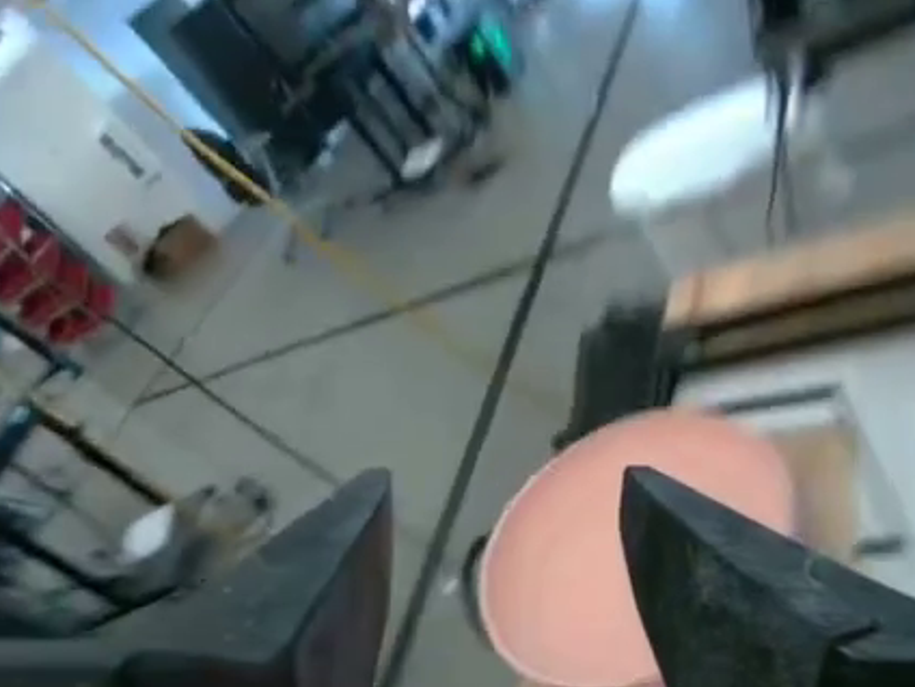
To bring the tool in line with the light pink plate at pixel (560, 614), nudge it right.
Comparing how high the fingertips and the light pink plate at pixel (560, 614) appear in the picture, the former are higher.
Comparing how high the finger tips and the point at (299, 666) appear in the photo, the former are higher.
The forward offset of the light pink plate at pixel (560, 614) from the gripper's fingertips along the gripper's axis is 263 mm.
